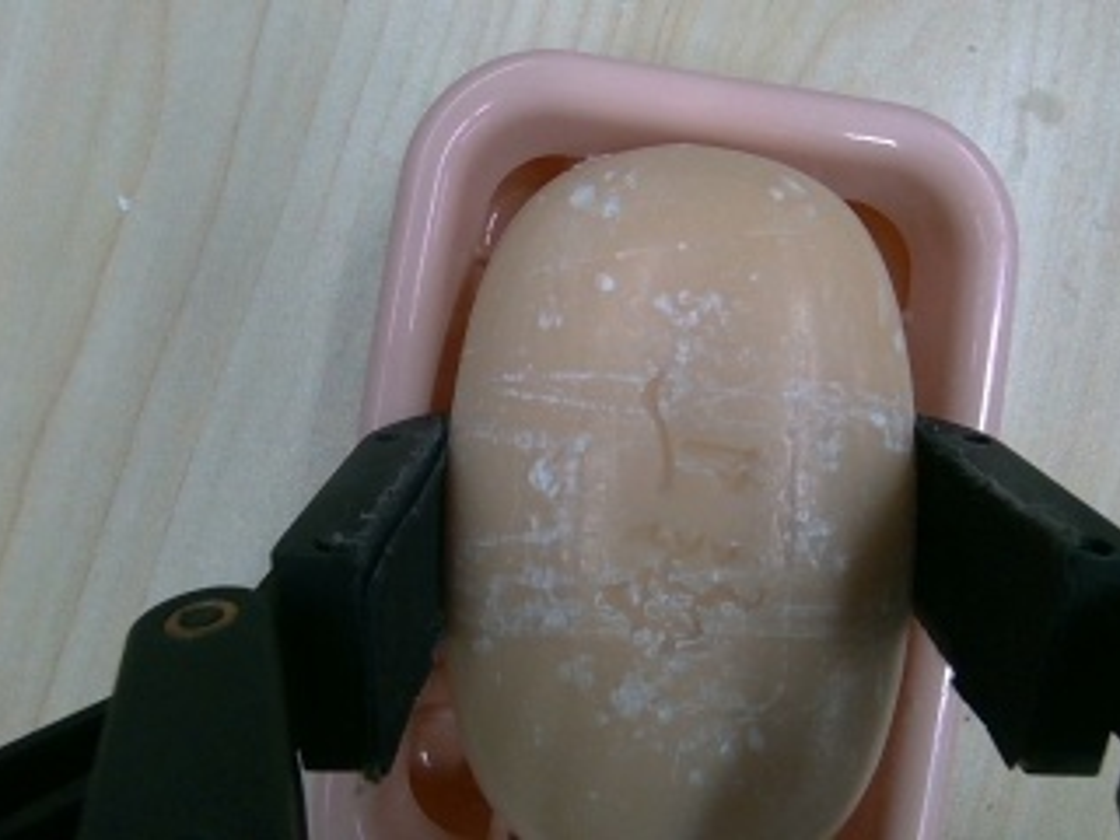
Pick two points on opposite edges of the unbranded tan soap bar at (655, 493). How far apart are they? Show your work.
Physical size ≈ 5.1 cm
Endpoints: (449, 493), (911, 493)
Size in pixels = 911 - 449 = 462 px
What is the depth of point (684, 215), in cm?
8.1
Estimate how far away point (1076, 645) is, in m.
0.068
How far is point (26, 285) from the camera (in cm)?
13.1
